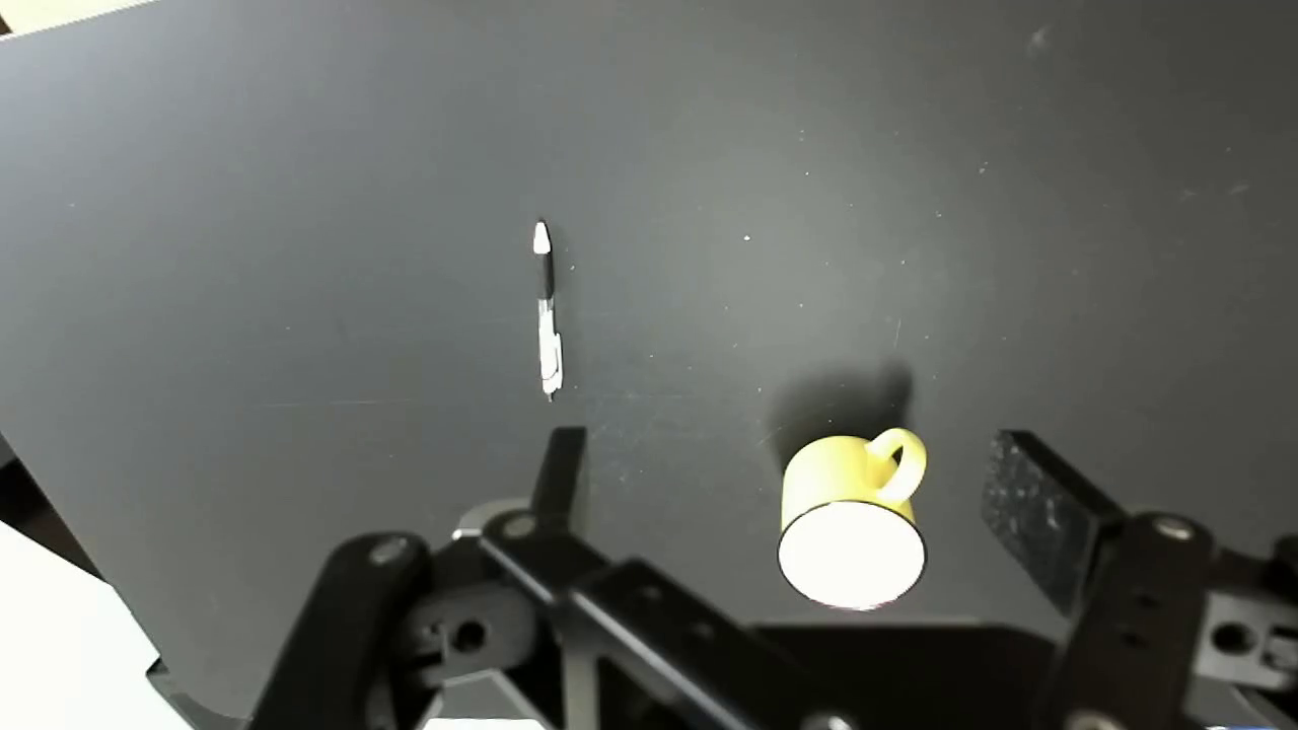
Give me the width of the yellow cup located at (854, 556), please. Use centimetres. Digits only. 8.4
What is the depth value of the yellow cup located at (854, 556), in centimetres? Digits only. 48.7
